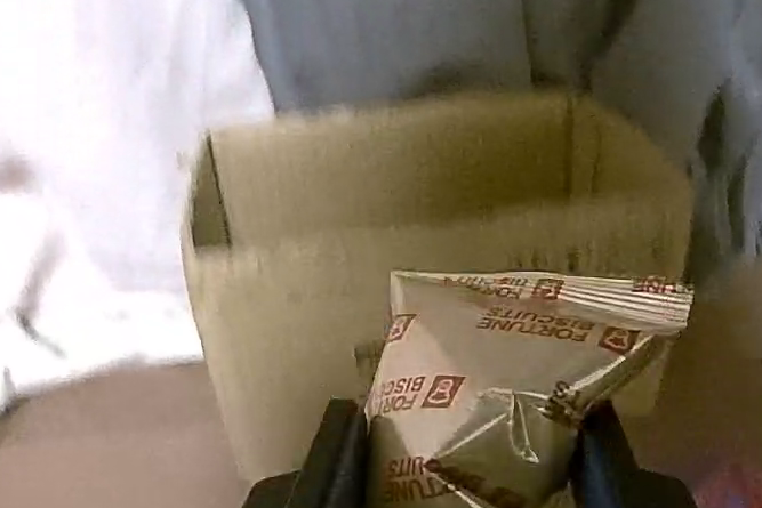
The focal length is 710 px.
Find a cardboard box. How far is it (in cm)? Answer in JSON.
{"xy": [301, 218], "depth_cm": 42.1}
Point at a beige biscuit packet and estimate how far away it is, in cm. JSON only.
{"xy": [490, 372], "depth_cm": 10.8}
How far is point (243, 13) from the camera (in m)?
0.372
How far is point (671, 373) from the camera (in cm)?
42.5
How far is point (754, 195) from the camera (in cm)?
43.6
